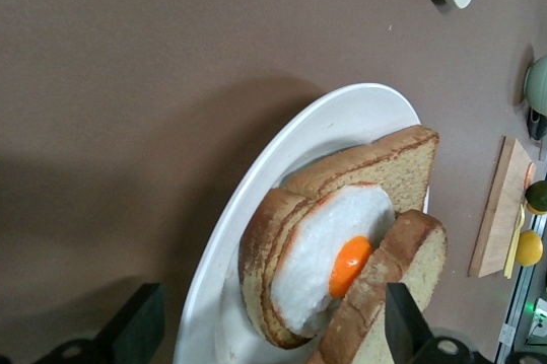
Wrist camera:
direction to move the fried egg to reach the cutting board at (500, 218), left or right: right
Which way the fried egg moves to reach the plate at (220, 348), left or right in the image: left.
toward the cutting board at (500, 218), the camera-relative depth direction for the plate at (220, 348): farther
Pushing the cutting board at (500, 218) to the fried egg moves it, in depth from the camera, closer
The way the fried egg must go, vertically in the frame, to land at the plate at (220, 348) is down.
